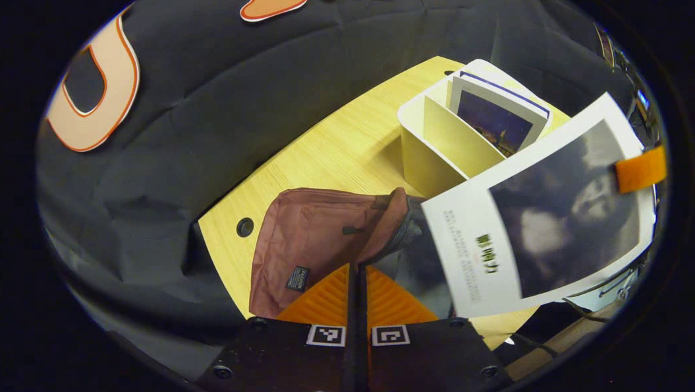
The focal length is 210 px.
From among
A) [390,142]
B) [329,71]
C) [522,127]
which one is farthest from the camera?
[390,142]

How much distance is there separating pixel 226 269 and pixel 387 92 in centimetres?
72.0

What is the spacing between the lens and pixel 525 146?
8.88 inches

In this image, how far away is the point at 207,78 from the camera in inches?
9.01

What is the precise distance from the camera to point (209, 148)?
350 mm

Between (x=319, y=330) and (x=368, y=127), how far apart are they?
0.536 metres

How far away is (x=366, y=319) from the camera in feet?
0.264

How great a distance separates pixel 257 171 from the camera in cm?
52.6

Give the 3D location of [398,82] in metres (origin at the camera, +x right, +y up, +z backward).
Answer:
(0.169, 0.428, -0.593)

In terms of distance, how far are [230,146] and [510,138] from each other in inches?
20.61

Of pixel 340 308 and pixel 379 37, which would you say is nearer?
pixel 340 308

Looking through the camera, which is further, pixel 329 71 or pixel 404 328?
pixel 329 71

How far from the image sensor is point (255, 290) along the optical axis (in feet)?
0.929

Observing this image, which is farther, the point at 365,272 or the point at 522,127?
the point at 522,127

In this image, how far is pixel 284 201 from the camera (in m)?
0.348

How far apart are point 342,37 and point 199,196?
53.0 cm

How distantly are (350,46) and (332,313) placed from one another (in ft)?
1.711

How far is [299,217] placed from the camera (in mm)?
346

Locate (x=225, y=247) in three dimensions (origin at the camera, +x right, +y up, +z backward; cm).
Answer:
(-29.8, -14.8, -44.3)

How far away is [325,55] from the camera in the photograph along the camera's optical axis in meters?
0.348

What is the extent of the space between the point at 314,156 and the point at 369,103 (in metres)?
0.255

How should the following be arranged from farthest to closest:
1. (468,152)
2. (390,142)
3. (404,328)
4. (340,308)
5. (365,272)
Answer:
(390,142)
(468,152)
(365,272)
(340,308)
(404,328)

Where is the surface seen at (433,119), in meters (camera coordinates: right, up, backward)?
(0.156, 0.156, -0.336)
